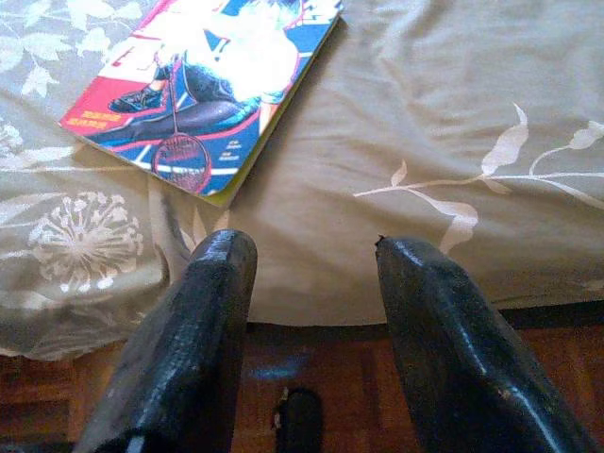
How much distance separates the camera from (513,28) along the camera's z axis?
284 millimetres

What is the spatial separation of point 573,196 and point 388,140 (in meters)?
0.132

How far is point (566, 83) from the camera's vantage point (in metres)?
0.269

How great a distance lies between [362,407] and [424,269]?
667mm

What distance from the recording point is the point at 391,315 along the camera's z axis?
9.5 centimetres

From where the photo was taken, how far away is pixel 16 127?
10.63 inches

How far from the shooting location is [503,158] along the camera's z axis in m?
0.258

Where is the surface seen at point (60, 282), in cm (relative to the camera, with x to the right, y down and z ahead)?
(-16.5, 4.0, 25.5)

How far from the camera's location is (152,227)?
0.818 feet

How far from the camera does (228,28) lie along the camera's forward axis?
0.910 ft

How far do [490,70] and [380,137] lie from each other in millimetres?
99

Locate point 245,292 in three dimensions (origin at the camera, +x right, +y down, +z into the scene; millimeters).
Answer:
(-13, 15, 85)

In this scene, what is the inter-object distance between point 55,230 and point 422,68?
284mm

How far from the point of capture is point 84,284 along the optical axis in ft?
0.837

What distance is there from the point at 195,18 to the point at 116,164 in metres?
0.126

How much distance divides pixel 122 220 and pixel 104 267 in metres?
0.034

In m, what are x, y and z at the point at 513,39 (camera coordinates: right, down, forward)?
(0.159, -0.140, 0.281)

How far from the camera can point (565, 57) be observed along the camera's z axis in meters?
0.275
